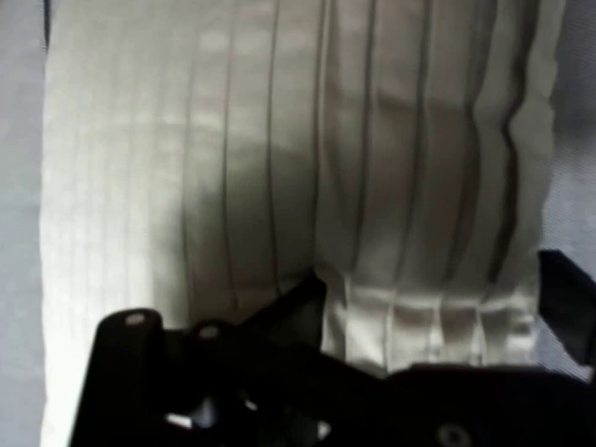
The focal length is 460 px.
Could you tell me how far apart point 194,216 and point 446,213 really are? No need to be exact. 9 centimeters
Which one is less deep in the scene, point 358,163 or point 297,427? Point 297,427
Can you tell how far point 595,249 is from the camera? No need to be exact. 19 centimeters
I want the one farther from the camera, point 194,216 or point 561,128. Point 561,128
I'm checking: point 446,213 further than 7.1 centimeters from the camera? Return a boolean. True
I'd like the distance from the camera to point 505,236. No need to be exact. 14 centimeters
